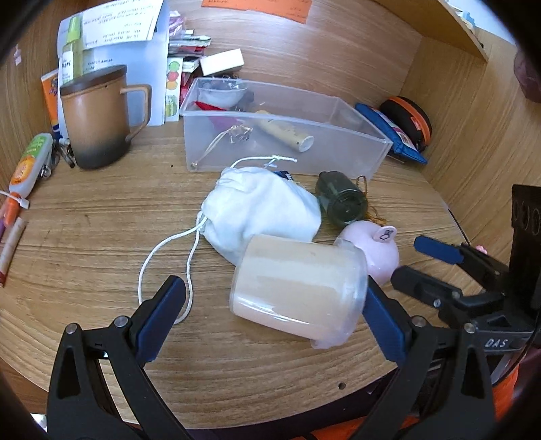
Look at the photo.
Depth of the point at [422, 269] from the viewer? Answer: approximately 199 millimetres
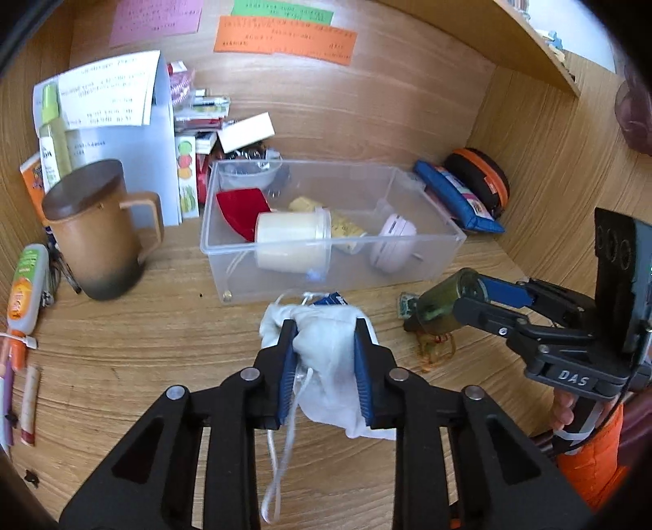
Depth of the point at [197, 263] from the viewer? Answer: approximately 243 millimetres
